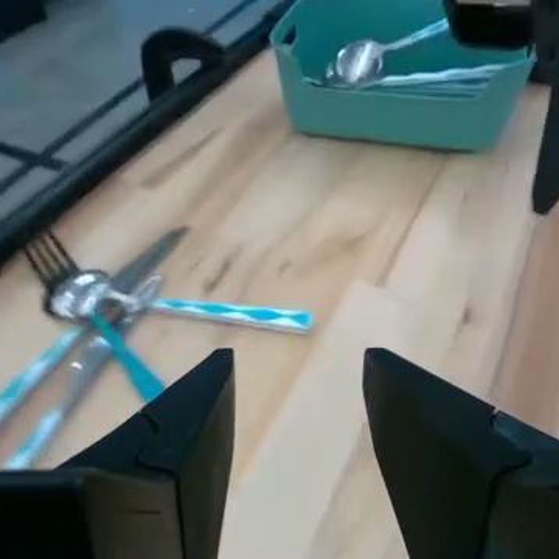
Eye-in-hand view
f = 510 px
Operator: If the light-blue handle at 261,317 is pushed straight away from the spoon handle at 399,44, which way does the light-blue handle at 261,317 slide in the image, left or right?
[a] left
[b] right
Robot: a
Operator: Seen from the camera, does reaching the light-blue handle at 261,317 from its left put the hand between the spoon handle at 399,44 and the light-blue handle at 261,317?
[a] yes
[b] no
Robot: b
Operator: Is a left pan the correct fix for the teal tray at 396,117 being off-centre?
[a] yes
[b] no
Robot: b
